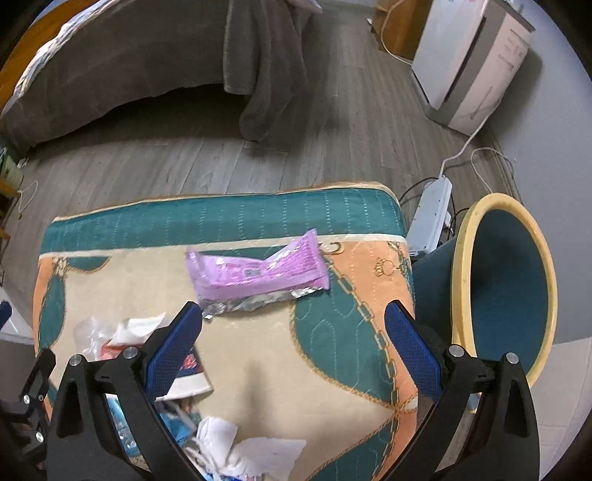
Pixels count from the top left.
The white power strip located at (431, 218) has a depth from the camera of 41.1cm.
distance from point (185, 396) to the white power strip located at (431, 218) is roughly 49.8cm
The distance from the camera to point (255, 335) is 17.5cm.
From the viewpoint of this photo, the purple wrapper located at (259, 274) is 16.7cm away.
The distance from the camera to point (112, 346) is 12.7cm.
The depth at the patterned cloth located at (259, 370) is 16.5cm.
